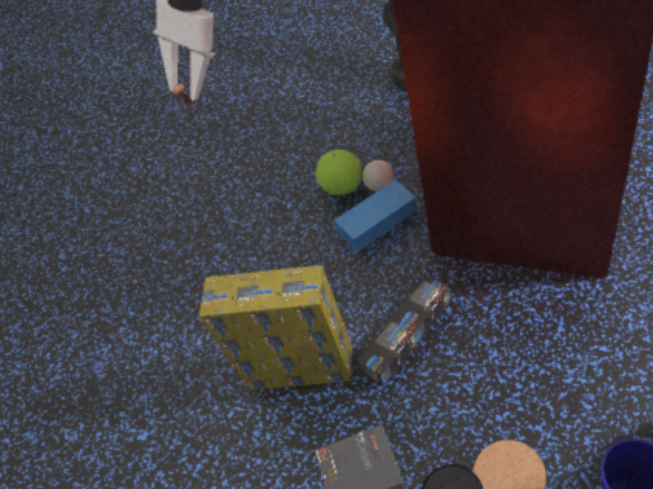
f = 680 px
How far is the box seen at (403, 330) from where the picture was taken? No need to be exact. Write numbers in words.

Nine hundred ninety-six millimetres.

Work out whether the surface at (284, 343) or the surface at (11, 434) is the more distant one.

The surface at (11, 434).

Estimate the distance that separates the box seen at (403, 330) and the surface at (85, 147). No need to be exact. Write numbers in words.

Eight hundred thirty-six millimetres.

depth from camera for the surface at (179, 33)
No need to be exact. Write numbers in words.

One thousand one hundred fifty-one millimetres.

